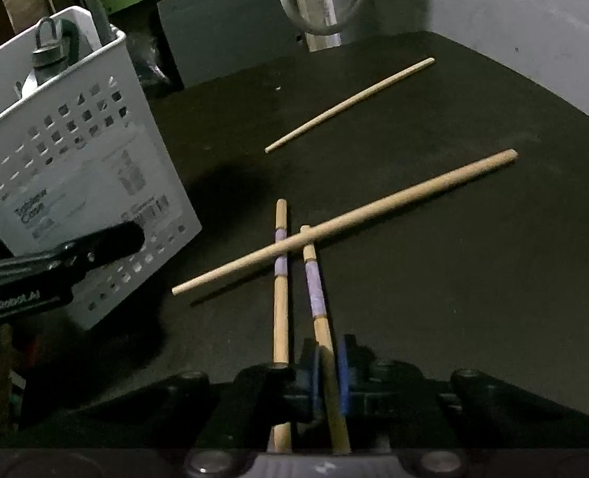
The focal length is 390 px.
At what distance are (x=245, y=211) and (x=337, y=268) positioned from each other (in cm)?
9.2

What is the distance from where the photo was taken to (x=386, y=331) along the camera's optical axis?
6.97 inches

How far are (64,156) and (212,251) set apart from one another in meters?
0.11

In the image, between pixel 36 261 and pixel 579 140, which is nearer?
pixel 36 261

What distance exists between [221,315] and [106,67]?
0.15 metres

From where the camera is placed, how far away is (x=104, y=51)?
0.542 feet

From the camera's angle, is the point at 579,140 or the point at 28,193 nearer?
the point at 28,193

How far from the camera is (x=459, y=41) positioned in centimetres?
46.0

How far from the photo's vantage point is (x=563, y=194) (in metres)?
0.21

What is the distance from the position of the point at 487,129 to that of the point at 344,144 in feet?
0.39

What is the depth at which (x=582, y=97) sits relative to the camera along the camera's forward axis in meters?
0.28

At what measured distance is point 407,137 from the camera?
0.30m

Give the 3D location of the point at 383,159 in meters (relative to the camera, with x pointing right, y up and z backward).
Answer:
(0.065, 0.059, -0.281)

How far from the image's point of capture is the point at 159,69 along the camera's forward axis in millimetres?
1590

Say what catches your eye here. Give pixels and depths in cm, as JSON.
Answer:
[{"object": "dark desk", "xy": [507, 283], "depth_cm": 17.7}, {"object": "purple-banded chopstick", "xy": [314, 288], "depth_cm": 19.4}, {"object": "long plain wooden stick", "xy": [348, 220], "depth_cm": 22.4}]

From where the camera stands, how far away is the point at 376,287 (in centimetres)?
19.8

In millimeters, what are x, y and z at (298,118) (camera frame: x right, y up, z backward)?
(2, 116, -365)

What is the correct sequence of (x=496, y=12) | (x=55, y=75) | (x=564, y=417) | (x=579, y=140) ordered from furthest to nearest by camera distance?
(x=496, y=12)
(x=579, y=140)
(x=55, y=75)
(x=564, y=417)
